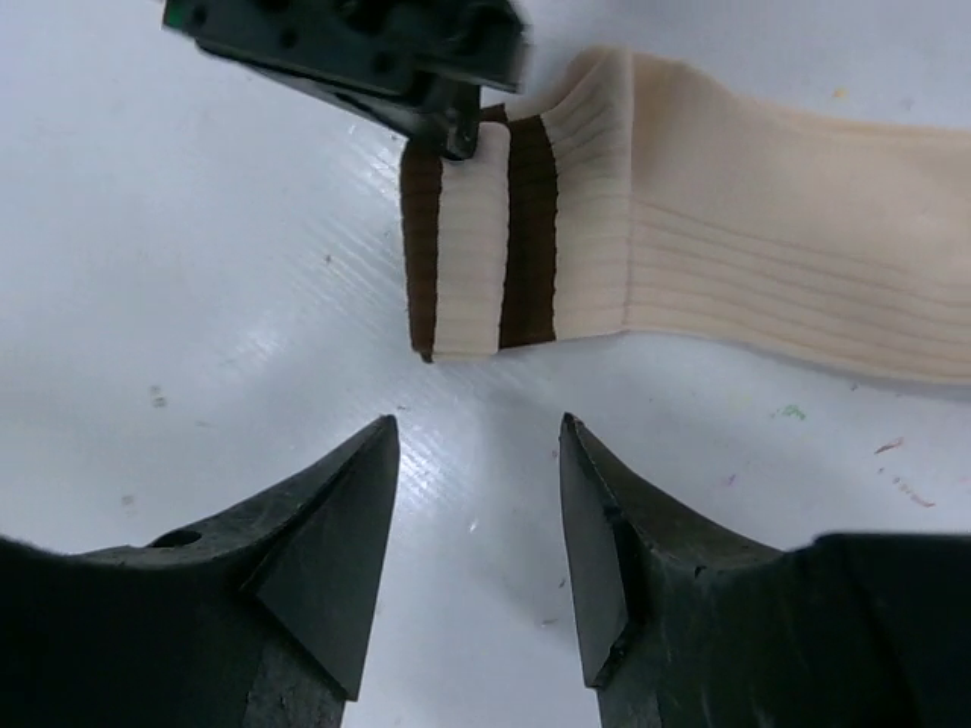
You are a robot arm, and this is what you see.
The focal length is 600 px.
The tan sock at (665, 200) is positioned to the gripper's right.
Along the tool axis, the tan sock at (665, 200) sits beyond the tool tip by 9.3 cm.
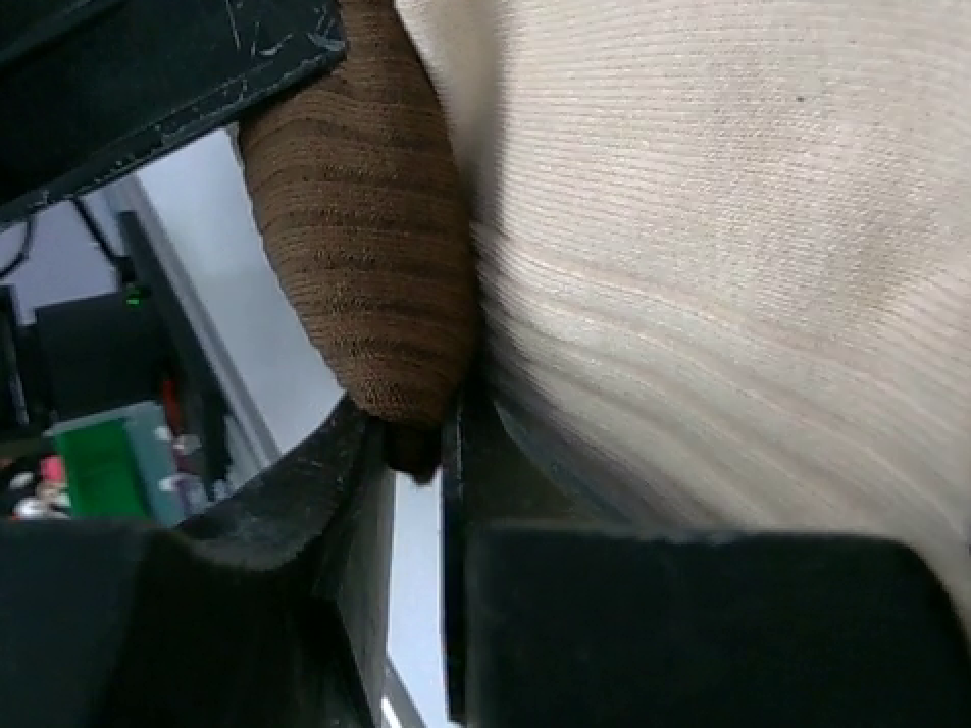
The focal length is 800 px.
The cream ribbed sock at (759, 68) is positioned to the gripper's right.
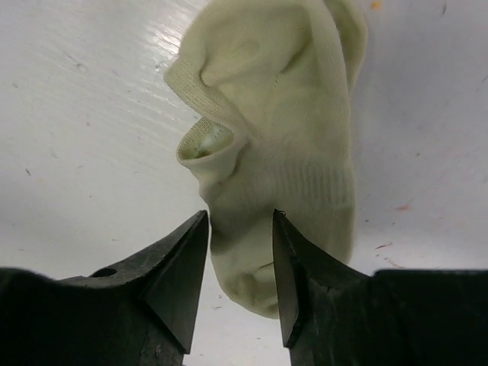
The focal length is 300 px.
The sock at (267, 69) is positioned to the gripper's right.
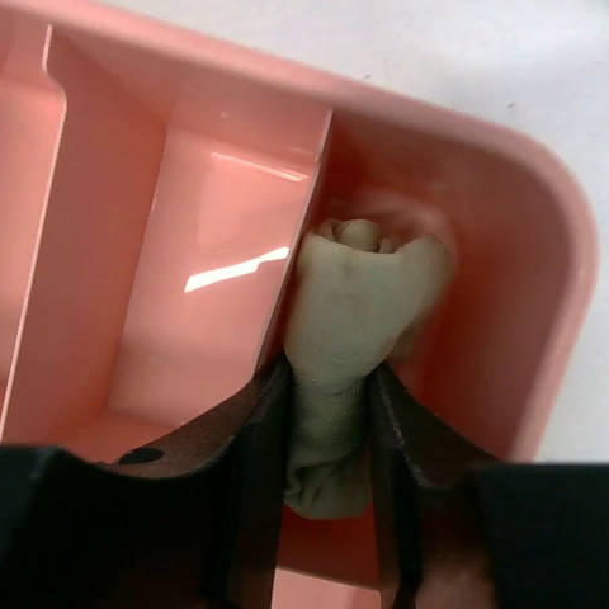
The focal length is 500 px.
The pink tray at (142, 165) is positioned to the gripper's left.
